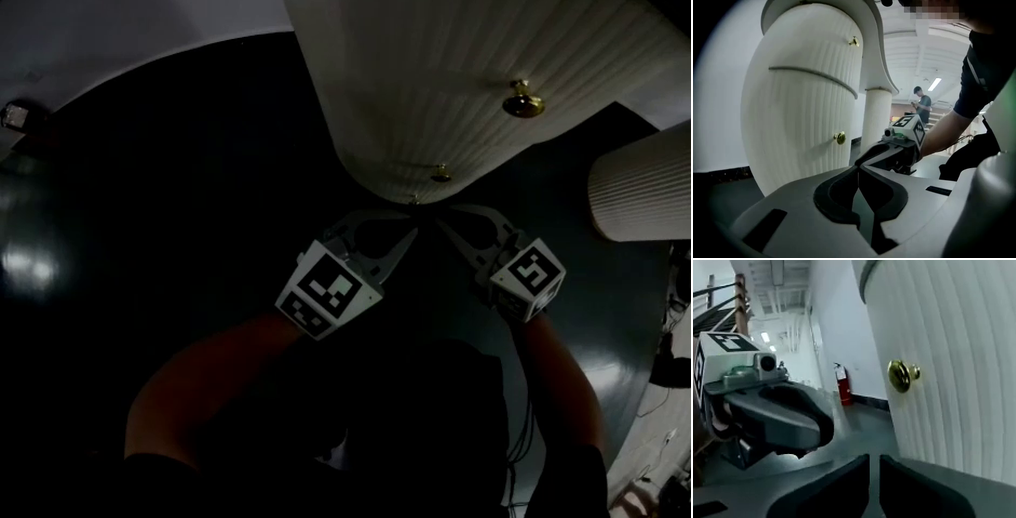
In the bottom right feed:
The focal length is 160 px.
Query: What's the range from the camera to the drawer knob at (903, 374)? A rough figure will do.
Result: Somewhere near 0.14m.
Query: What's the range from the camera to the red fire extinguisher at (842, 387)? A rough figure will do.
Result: Somewhere near 1.92m.
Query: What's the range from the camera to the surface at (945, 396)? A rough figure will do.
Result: Somewhere near 0.11m.
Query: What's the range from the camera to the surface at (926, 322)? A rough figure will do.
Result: Somewhere near 0.10m.
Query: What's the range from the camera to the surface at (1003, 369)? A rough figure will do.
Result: Somewhere near 0.07m.
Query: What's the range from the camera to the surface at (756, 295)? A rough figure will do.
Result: Somewhere near 3.14m.
